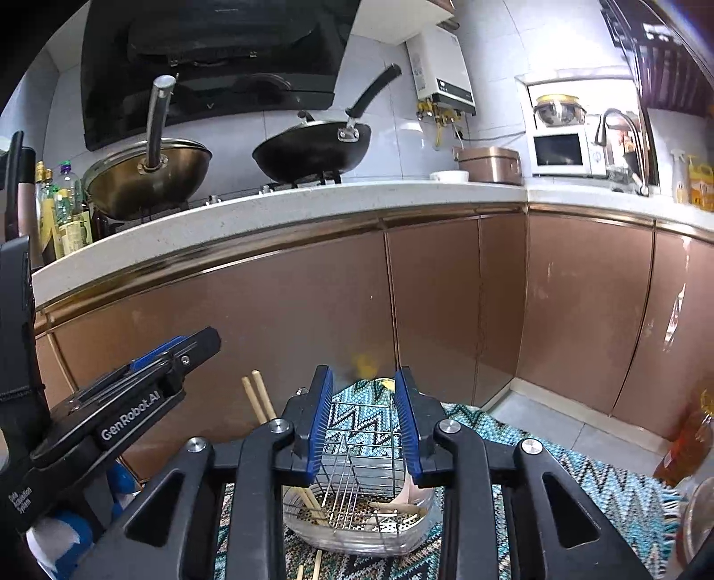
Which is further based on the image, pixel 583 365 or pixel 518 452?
pixel 583 365

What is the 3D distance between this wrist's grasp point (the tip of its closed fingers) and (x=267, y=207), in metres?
0.29

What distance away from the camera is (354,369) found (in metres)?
0.49

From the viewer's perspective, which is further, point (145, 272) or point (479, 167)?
point (479, 167)

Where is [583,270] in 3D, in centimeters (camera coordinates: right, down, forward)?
(66.7, -10.3, 63.6)

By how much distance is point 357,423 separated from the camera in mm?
394

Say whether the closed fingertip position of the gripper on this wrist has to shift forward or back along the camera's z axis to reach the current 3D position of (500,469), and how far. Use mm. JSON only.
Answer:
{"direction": "back", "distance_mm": 65}

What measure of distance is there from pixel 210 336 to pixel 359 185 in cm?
32.7

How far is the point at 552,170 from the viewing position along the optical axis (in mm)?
988

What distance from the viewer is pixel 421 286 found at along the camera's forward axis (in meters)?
0.54

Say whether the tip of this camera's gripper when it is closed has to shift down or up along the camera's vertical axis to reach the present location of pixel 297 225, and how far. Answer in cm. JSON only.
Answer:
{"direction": "up", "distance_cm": 14.7}

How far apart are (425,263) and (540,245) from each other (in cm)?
51.0

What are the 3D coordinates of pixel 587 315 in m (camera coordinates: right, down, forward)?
(0.704, 0.035, 0.653)

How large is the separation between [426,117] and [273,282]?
125.8 centimetres

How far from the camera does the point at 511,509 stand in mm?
57

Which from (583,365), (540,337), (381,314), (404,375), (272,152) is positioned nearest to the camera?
(404,375)

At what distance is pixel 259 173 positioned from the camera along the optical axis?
32.11 inches

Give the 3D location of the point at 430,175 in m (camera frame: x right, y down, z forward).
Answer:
(0.301, -0.574, 1.108)

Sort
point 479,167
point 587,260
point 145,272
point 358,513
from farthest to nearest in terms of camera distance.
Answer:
point 479,167
point 587,260
point 145,272
point 358,513

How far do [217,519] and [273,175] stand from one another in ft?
2.35

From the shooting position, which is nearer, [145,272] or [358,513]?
[358,513]

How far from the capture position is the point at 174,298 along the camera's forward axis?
0.963 feet

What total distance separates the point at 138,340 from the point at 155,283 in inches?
3.21

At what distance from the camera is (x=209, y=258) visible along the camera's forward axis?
0.31 meters

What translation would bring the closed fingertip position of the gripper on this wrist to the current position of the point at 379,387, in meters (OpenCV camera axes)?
(0.028, 0.106, 0.328)

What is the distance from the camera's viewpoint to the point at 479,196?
57.4 centimetres

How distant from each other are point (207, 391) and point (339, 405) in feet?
0.71
